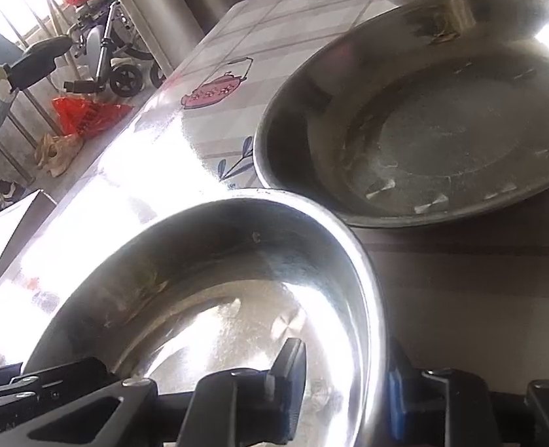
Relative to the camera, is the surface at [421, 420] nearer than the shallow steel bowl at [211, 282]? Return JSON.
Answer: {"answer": true}
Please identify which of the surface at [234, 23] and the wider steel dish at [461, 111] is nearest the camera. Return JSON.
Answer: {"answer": "wider steel dish at [461, 111]"}
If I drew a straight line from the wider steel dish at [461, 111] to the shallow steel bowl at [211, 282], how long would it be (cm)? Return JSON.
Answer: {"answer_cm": 15.3}
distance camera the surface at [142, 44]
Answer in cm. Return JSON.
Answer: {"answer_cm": 220.7}
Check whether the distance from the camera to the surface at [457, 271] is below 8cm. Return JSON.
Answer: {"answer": false}
